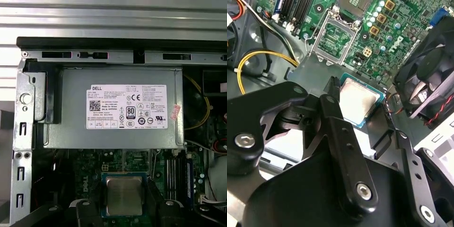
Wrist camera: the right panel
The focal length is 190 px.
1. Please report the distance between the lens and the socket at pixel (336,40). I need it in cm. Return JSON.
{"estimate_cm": 28.2}
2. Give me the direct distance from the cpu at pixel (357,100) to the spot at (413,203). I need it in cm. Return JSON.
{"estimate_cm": 9.3}
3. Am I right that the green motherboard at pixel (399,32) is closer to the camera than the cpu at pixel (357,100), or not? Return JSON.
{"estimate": false}
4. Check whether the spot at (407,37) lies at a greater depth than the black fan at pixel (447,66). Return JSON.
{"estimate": true}
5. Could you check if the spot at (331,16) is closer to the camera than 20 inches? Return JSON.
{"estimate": true}
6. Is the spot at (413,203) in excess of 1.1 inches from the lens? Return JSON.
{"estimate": true}
